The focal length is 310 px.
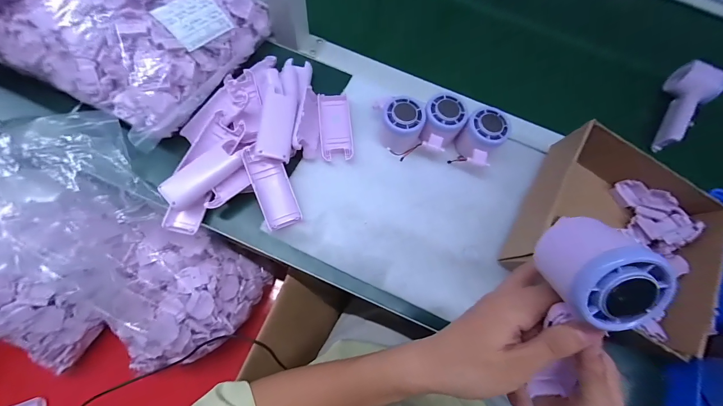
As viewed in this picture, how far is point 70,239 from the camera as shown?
435 mm

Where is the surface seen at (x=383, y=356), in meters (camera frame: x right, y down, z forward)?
(0.018, 0.129, 0.263)

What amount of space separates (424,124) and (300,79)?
18.6 centimetres

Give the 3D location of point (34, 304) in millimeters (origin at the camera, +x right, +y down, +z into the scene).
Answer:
(-436, 136, 418)

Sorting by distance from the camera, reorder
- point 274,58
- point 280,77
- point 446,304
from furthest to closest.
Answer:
point 274,58 → point 280,77 → point 446,304

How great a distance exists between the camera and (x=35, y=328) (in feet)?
1.406

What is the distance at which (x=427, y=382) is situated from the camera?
24.1 centimetres

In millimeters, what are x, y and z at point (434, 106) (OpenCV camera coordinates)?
(94, -125, 405)

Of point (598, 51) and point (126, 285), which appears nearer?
point (126, 285)

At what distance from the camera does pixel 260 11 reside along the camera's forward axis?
18.25 inches

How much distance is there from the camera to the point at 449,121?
0.404 meters

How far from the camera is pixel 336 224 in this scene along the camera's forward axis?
16.00 inches

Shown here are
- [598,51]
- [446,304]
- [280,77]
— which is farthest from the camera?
[598,51]

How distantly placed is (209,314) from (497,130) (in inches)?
18.38

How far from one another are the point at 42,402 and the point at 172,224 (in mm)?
386

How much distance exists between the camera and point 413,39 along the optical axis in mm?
1041

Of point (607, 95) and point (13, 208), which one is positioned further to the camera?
point (607, 95)

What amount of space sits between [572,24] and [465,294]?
77.8cm

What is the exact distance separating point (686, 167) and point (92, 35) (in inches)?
41.96

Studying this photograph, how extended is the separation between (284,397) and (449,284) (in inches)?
8.60

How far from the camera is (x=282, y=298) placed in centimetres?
46.4

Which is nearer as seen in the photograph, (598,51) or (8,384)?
(8,384)

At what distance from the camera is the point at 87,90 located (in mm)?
380
